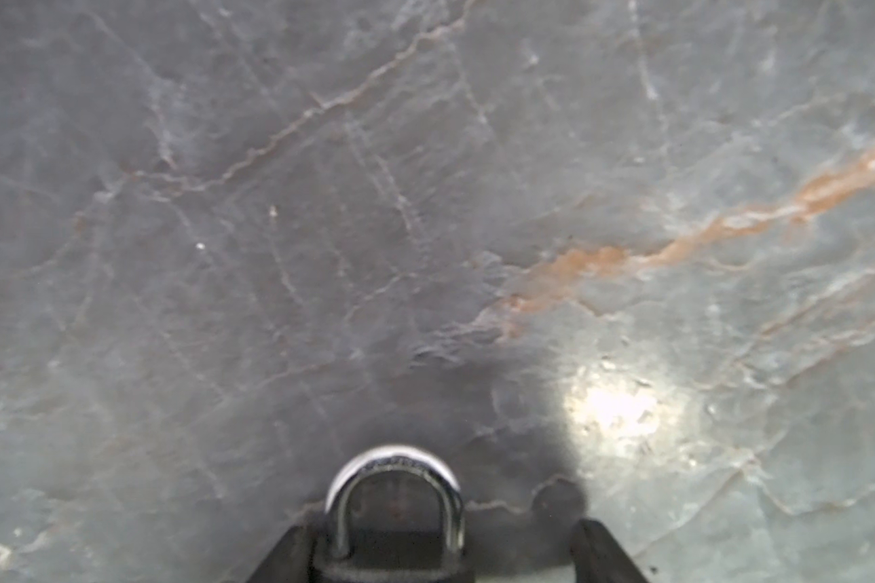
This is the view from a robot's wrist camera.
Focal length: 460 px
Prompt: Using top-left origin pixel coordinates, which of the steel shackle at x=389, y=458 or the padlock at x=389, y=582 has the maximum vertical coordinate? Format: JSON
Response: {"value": "the padlock"}

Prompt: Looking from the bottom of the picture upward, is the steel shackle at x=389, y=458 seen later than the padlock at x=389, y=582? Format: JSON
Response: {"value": "yes"}

